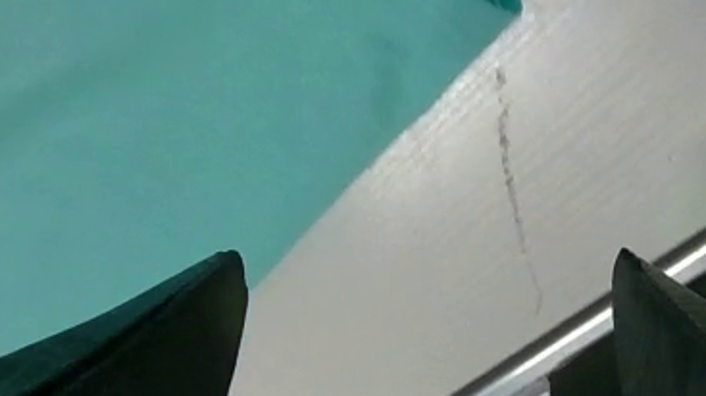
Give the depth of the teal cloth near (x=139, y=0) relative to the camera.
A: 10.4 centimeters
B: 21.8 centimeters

B

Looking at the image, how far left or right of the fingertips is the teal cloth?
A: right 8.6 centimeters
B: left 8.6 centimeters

B

